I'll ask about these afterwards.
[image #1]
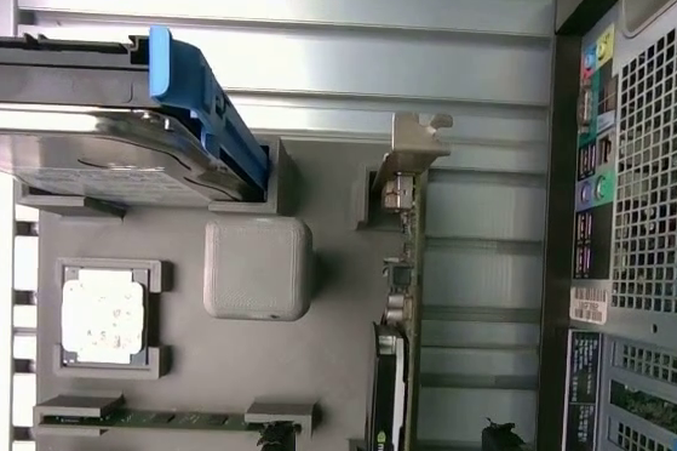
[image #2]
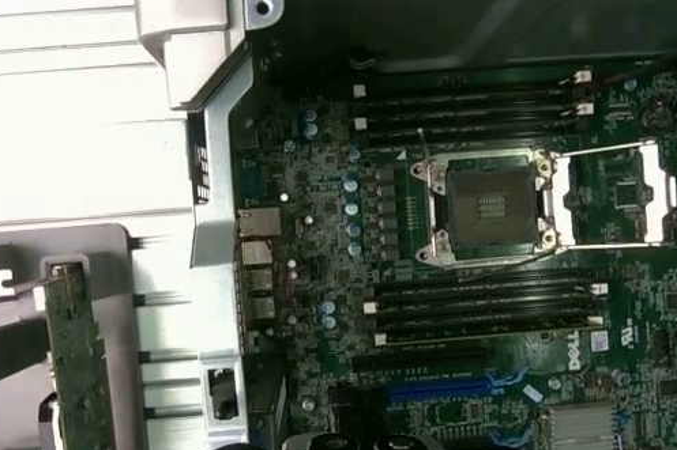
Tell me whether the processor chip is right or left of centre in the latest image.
Right

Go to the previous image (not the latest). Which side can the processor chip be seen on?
Left

